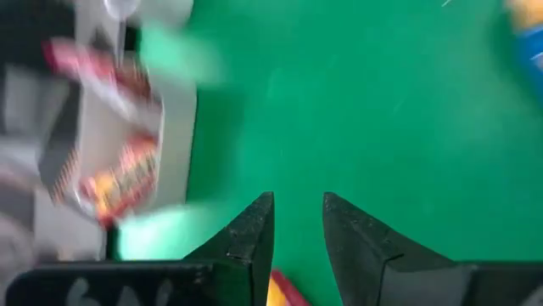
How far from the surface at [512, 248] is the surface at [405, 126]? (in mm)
The estimated distance from the surface at [512, 248] to the surface at [405, 126] is 127 mm.
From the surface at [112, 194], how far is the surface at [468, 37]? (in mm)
From the surface at [112, 194] to the surface at [468, 37] it is 403 mm.
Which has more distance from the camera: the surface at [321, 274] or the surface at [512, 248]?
Given the surface at [512, 248] and the surface at [321, 274], the farther one from the lens is the surface at [321, 274].
